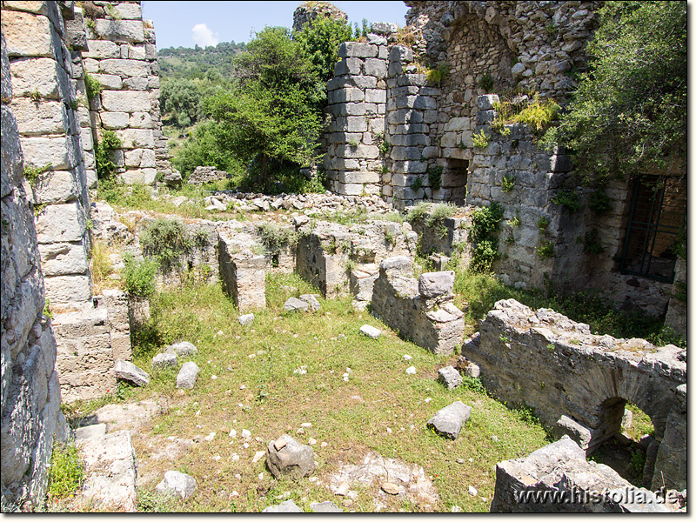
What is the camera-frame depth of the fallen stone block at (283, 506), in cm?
406.6
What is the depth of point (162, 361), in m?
6.551
